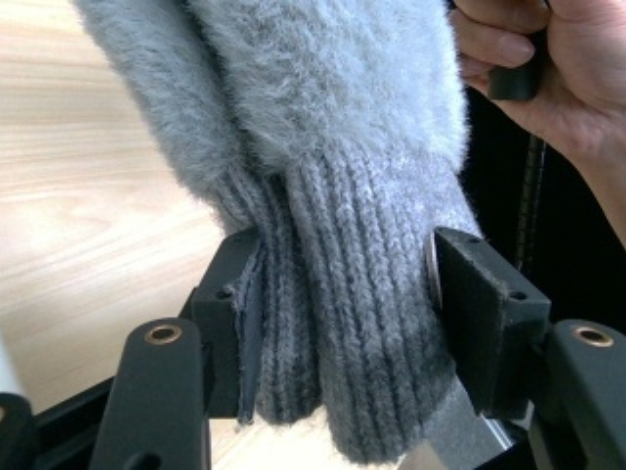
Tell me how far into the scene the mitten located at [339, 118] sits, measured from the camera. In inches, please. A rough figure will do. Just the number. 3
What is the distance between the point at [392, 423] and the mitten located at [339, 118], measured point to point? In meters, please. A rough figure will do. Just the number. 0.06
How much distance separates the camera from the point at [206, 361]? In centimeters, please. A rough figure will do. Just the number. 7
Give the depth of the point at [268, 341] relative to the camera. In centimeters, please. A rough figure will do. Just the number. 9
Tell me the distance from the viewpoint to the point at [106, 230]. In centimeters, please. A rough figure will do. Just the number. 26
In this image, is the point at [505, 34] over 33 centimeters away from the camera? nope
